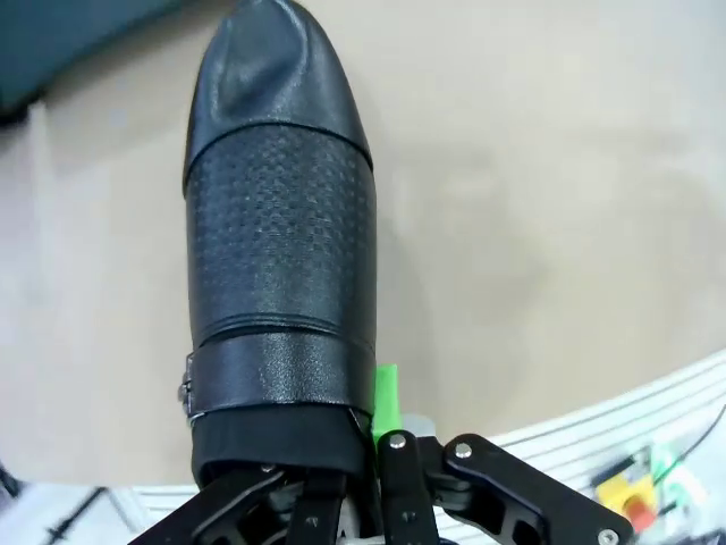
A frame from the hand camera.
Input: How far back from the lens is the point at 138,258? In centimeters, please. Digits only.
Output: 29.8
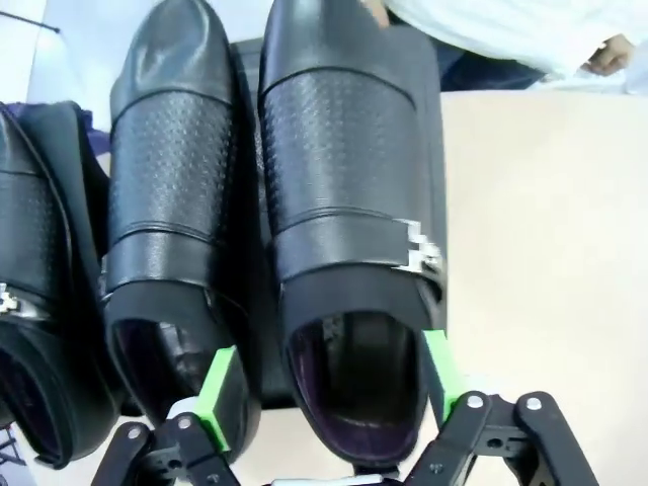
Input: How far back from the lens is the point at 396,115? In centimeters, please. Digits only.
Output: 16.3
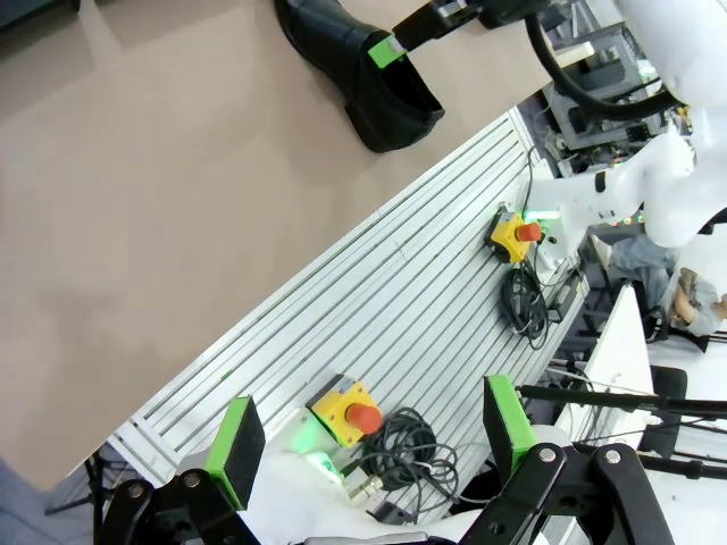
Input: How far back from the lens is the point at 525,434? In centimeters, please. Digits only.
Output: 10.5
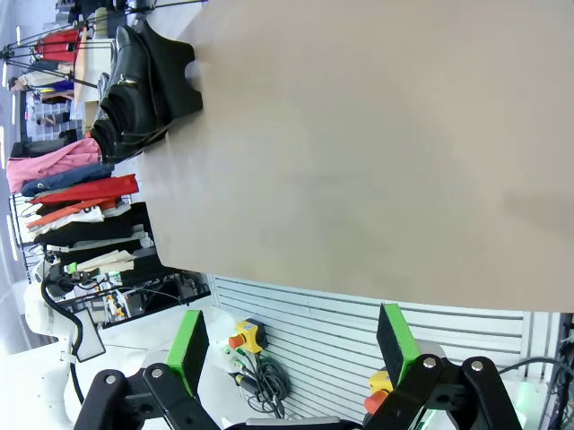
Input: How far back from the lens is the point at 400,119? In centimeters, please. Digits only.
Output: 33.8
